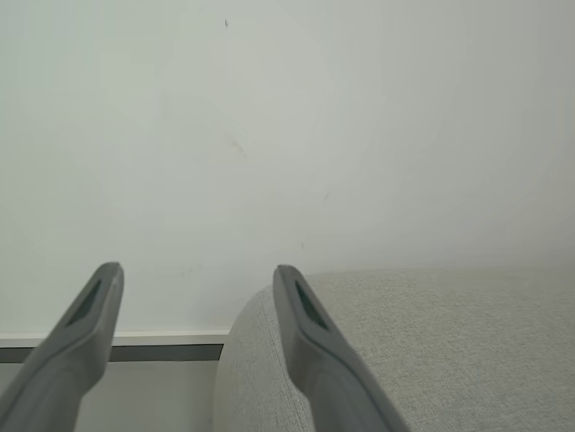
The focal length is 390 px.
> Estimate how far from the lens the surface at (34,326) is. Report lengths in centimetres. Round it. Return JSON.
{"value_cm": 62}
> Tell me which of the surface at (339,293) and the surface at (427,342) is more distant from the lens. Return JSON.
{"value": "surface at (339,293)"}
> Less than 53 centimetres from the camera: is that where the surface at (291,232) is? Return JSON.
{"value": false}
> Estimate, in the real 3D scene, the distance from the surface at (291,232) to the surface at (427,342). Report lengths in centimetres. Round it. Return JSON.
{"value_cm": 38}
